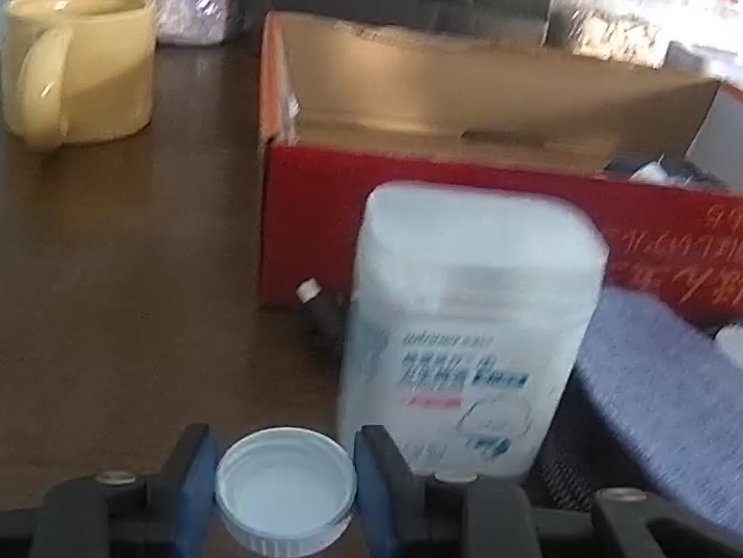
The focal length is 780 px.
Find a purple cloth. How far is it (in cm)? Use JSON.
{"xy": [730, 424], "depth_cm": 22.0}
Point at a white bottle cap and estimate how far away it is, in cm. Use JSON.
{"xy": [285, 488], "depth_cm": 12.9}
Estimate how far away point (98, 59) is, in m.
0.421
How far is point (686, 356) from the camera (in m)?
0.256
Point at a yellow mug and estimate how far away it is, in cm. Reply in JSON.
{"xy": [76, 76], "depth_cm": 41.8}
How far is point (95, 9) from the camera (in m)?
0.473
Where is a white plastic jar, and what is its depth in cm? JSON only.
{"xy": [465, 330], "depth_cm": 19.5}
